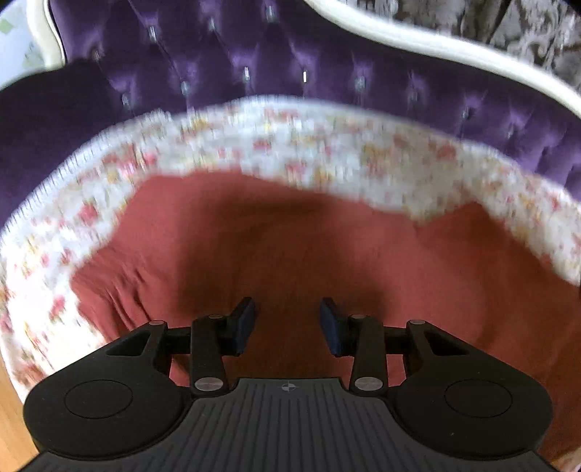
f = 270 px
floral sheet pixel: (327,144)
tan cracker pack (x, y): Not in the image.
